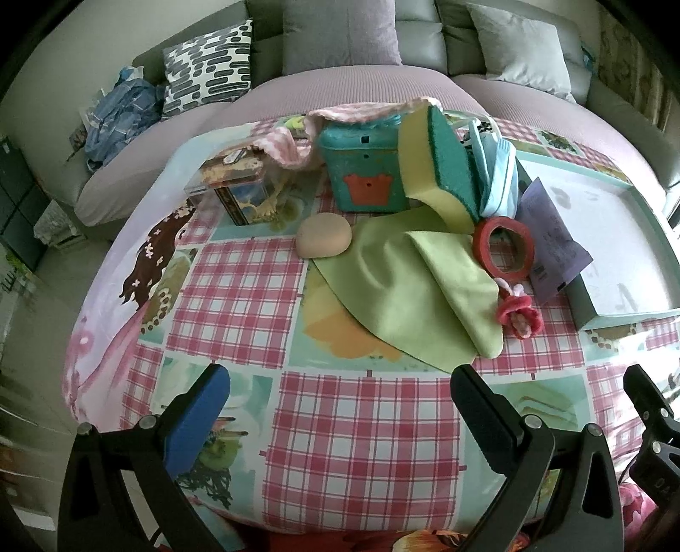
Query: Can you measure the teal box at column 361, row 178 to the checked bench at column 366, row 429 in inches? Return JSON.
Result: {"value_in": 7.6}
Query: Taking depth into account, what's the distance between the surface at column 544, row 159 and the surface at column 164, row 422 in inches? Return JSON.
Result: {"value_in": 17.0}
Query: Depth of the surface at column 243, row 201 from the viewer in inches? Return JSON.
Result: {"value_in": 9.5}
